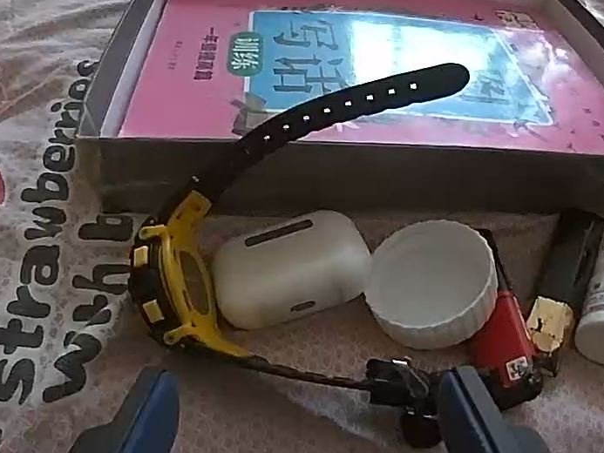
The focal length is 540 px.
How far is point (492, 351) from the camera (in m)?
0.18
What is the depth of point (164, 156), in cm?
19.9
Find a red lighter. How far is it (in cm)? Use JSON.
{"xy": [503, 352], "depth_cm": 18.1}
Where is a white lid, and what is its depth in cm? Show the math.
Position in the image: (430, 293)
Endpoints: (367, 284), (497, 284)
Span in the image = 497 − 367 = 130 px
Physical span ≈ 4.8 cm
Distance from the camera = focal length × physical span ÷ span in the image = 540 × 4.8 ÷ 130 = 19.9 cm
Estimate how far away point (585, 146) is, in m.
0.26
